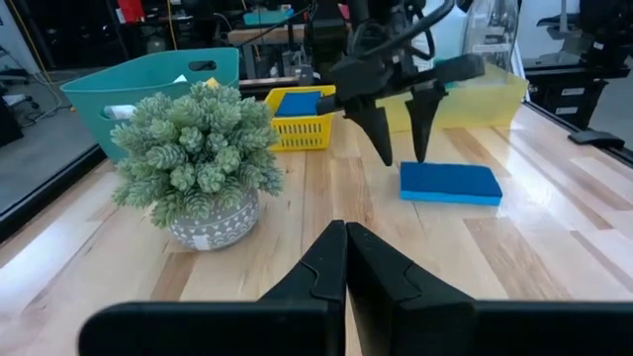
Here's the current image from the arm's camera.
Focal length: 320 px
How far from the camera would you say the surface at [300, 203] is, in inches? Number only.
14.5
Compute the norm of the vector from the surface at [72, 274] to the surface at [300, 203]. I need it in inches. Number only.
9.0
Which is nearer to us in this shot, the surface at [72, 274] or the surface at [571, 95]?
surface at [72, 274]
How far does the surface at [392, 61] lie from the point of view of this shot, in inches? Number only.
11.7
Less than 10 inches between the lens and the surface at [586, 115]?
no
